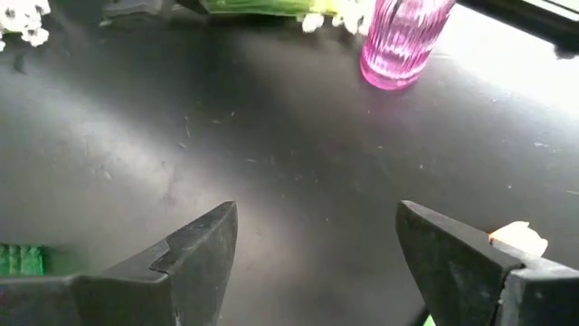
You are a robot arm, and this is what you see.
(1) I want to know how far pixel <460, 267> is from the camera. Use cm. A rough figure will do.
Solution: 7
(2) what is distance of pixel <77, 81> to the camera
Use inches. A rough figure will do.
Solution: 13
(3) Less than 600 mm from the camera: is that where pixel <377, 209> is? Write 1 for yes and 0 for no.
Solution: 1
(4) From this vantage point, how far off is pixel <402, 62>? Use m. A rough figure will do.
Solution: 0.27
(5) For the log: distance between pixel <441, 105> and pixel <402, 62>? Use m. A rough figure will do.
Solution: 0.07
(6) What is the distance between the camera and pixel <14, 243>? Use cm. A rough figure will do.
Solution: 28
